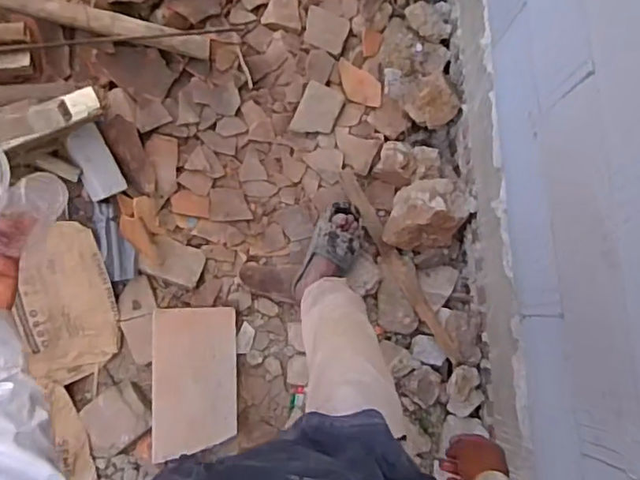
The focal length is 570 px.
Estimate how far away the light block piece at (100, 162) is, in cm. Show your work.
Edge pixels: (78, 127), (112, 196)
Real size ≈ 19.1 cm
Size in pixels = √((112 − 78)² + (196 − 127)²) = 77 px
Distance = focal length × real size ÷ size in pixels = 570 × 19.1 ÷ 77 = 141.4 cm
